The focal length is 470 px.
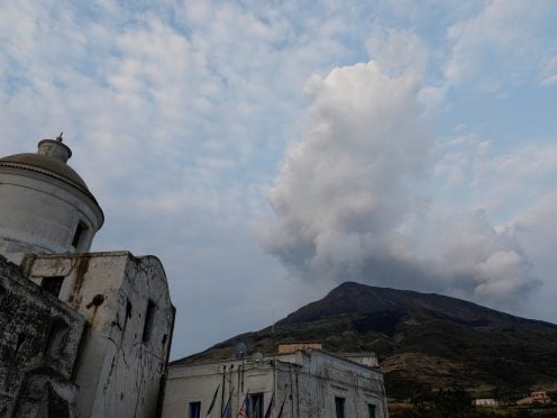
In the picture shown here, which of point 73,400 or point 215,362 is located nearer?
point 73,400

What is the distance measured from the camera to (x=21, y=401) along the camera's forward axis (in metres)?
12.7

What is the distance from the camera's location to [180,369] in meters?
19.8

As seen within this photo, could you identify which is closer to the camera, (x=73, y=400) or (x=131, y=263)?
(x=73, y=400)

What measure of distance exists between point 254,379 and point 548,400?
61.3 metres

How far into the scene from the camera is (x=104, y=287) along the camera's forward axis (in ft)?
54.6

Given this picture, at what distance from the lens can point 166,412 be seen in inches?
757

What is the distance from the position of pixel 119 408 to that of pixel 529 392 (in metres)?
73.7

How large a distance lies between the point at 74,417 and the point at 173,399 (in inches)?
206

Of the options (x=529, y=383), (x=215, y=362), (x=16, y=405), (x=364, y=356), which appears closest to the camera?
(x=16, y=405)

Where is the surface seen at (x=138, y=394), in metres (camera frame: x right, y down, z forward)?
(-5.37, 7.10, 18.02)

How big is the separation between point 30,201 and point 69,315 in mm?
6874

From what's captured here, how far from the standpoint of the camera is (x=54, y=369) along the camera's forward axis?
14.1 metres

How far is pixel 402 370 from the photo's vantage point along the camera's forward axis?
267ft

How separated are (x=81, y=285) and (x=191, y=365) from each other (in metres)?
5.79

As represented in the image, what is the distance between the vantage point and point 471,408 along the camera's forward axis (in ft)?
165

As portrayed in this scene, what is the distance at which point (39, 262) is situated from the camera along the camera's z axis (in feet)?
58.6

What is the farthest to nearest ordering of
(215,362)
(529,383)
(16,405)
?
1. (529,383)
2. (215,362)
3. (16,405)

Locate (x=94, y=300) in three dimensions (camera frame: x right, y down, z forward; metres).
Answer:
(-6.50, 3.22, 16.44)

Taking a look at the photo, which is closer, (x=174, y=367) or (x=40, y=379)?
(x=40, y=379)

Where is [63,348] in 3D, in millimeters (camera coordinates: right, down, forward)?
(-6753, 4375, 14636)

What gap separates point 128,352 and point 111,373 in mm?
1435

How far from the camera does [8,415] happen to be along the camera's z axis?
12309 mm
